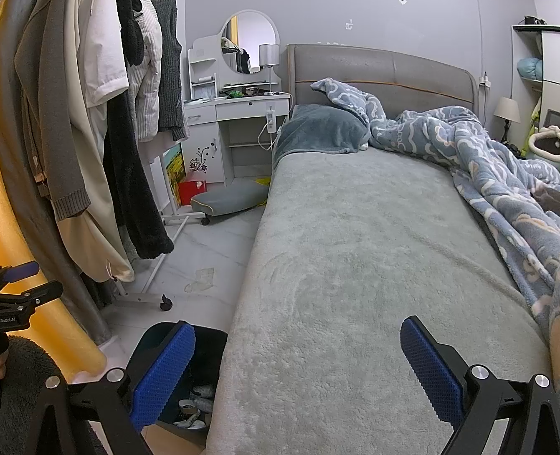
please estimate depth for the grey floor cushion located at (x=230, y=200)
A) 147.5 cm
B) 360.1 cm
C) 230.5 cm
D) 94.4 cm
A

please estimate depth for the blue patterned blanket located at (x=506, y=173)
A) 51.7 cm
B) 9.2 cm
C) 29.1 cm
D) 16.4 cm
A

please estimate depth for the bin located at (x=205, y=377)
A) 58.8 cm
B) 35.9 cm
A

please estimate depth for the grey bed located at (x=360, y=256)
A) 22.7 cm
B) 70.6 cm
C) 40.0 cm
C

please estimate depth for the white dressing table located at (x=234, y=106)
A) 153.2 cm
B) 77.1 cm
A

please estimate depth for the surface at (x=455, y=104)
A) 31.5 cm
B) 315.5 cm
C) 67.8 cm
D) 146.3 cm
D

